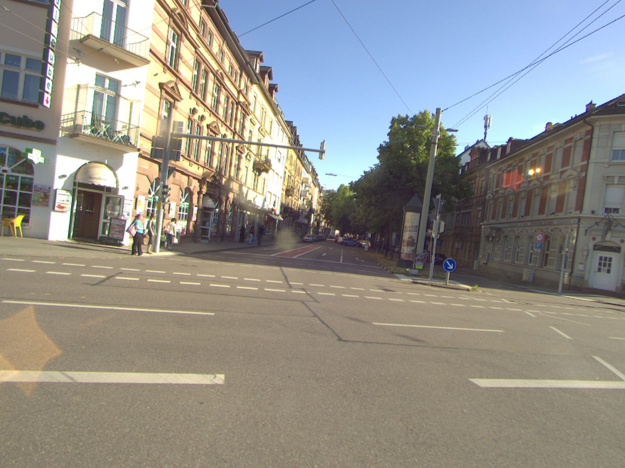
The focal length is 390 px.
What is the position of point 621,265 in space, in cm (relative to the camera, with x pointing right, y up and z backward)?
(1933, -187, -2319)

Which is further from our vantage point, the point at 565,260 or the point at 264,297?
the point at 565,260

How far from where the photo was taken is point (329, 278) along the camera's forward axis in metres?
14.5

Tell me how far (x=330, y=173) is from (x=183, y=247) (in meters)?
25.7

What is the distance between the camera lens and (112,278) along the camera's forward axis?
9.03 metres

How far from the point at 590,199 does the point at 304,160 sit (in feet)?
198

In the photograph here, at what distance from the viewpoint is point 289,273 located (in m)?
14.8

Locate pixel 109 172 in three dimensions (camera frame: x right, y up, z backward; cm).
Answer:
(-863, 251, -1695)

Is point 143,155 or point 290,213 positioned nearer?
point 143,155

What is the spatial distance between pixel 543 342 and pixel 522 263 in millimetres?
28736

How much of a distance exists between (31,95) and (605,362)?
2066cm

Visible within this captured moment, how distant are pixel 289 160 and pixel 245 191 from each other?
25.3 metres

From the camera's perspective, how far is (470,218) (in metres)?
48.0

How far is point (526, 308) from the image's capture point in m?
12.7

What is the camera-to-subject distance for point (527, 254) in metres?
32.2

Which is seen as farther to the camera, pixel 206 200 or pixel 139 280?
pixel 206 200

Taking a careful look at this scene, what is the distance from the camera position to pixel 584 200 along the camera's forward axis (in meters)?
25.0

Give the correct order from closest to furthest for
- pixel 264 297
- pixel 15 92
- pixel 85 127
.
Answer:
pixel 264 297
pixel 85 127
pixel 15 92

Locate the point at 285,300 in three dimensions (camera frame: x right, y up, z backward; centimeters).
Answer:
(-60, -144, -872)

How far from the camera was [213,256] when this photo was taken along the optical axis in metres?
19.6

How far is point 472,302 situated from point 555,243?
787 inches

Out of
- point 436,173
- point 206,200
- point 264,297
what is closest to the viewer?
point 264,297

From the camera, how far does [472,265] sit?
4570 centimetres
